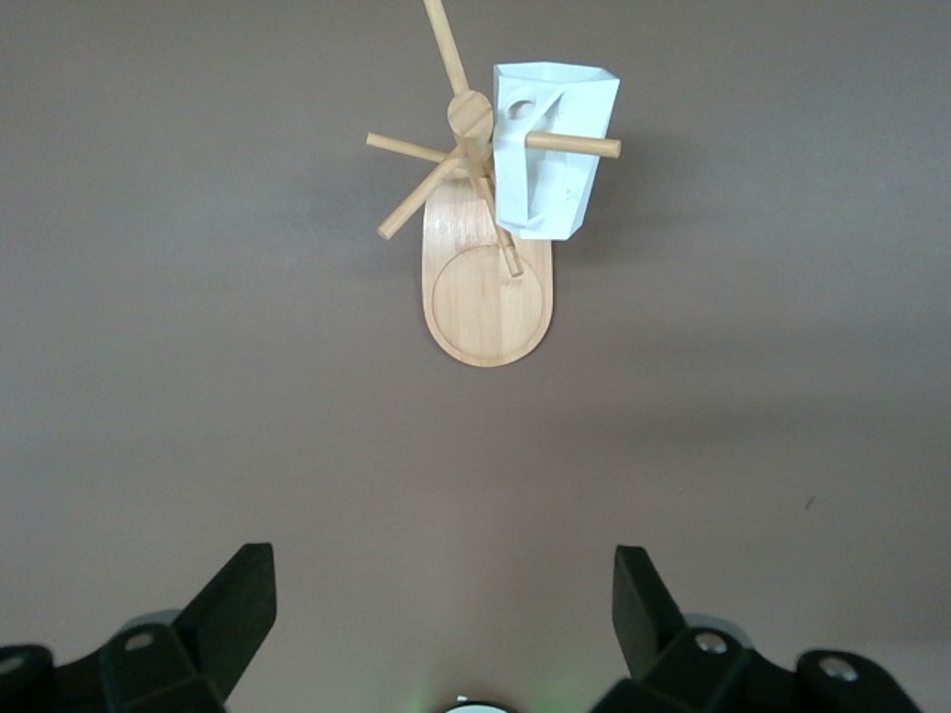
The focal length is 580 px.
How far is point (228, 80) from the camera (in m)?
0.60
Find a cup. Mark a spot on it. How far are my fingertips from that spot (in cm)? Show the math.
Where the fingertips would meet: pixel (444, 580), depth ≈ 16.4 cm
Cup: pixel (553, 165), depth ≈ 38.0 cm
Forward = object depth - fingertip depth = 38.0 - 16.4 = 21.6 cm
Right of the fingertips ≈ 5.9 cm
Down from the fingertips ≈ -19.3 cm
Total distance = sqrt(forward^2 + right^2 + down^2) = sqrt(21.6^2 + 5.9^2 + (-19.3)^2) = 29.6 cm
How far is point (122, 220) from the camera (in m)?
0.62
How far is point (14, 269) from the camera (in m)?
0.64
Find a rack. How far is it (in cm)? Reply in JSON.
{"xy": [483, 305], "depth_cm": 61.3}
